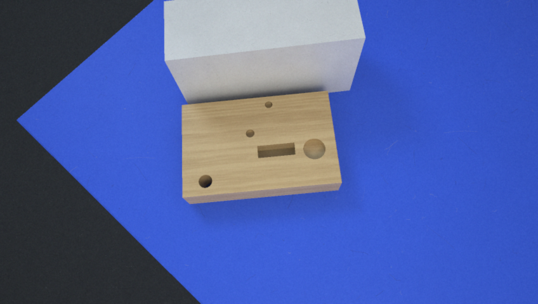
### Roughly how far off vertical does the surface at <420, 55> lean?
90 degrees.

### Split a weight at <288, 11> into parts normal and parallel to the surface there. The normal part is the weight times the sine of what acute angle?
90 degrees.

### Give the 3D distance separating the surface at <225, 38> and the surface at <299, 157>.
14cm.

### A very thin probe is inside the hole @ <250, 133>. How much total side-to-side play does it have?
1cm.

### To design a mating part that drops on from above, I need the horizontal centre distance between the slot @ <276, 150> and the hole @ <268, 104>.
5cm.

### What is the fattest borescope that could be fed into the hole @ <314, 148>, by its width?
2cm.

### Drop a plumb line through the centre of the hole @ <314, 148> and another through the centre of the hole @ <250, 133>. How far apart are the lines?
7cm.

